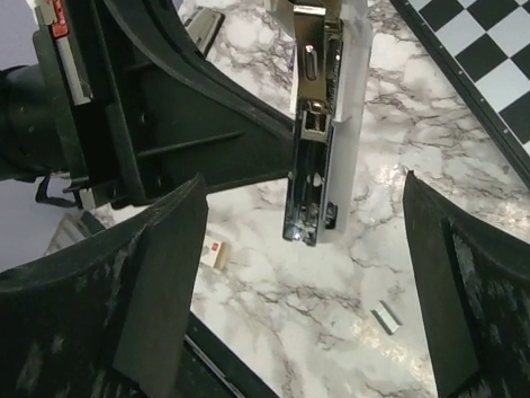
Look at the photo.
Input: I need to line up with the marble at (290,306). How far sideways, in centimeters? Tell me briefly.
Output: 2.5 cm left or so.
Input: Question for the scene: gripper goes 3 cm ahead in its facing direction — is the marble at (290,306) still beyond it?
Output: Yes
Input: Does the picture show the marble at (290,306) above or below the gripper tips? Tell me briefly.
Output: In the picture, the marble at (290,306) is below the gripper tips.
